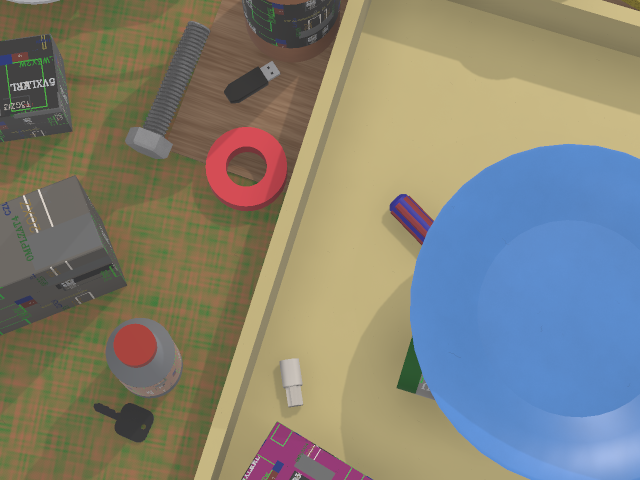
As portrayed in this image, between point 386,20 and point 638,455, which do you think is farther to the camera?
point 386,20

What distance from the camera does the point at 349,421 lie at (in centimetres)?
149.3

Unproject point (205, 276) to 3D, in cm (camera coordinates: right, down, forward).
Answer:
(-8.9, 2.8, 151.9)

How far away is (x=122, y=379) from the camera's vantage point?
4.645ft

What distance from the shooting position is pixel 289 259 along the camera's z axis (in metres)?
1.516

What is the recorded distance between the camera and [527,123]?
153.6 cm

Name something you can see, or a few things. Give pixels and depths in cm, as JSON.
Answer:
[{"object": "bottle", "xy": [144, 357], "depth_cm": 138.2}]

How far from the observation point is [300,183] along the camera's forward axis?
4.770 feet

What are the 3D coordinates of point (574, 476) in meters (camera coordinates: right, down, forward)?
(0.183, 0.170, 1.405)

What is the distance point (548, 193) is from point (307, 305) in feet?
0.679

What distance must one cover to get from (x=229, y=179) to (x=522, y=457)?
1.036ft

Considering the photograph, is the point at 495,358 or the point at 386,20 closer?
the point at 495,358

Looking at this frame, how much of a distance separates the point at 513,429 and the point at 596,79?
0.304 metres

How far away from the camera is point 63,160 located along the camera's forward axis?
5.044 ft

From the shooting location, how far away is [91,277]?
4.716ft

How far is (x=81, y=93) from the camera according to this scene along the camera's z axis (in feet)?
5.077

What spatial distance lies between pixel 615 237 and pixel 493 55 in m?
0.187
